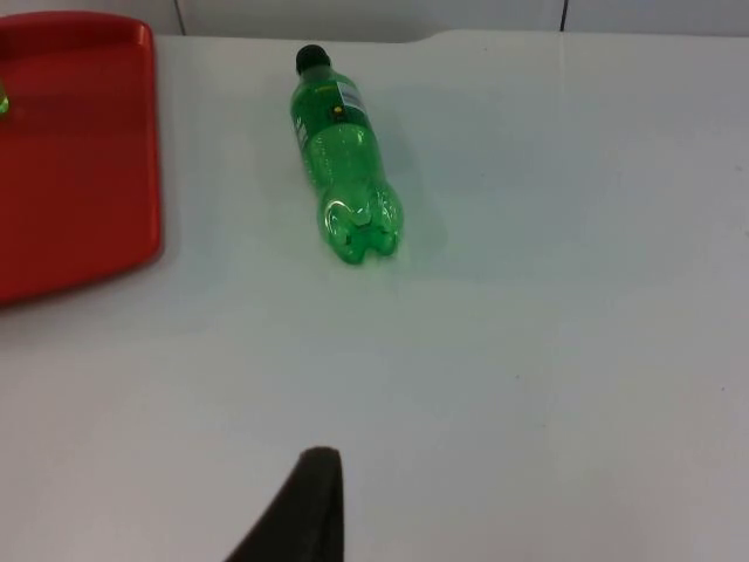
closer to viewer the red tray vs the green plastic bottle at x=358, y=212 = The green plastic bottle.
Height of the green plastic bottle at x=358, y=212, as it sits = 6.0cm.
